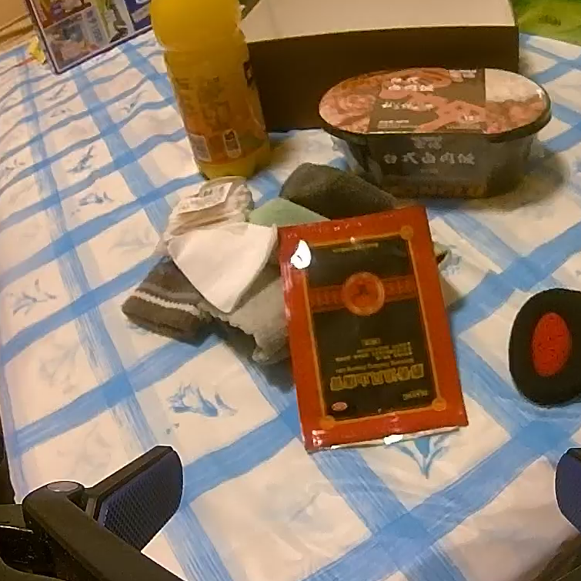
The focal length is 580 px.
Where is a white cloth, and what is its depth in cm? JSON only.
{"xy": [224, 260], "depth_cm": 41.3}
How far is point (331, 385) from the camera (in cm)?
38.7
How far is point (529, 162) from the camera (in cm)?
55.9
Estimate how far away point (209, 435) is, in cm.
39.4
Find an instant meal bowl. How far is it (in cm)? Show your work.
Location: (432, 129)
Edges: (328, 131), (537, 134)
Size in the image = sqrt((537 - 328)^2 + (134 - 131)^2) = 209 px
Real size ≈ 18.2 cm
Distance from the camera = focal length * real size / size in the image = 580 * 18.2 / 209 = 50.5 cm
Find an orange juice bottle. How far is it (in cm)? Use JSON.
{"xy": [208, 60], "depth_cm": 50.6}
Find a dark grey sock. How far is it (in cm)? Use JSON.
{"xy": [335, 191], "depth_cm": 47.5}
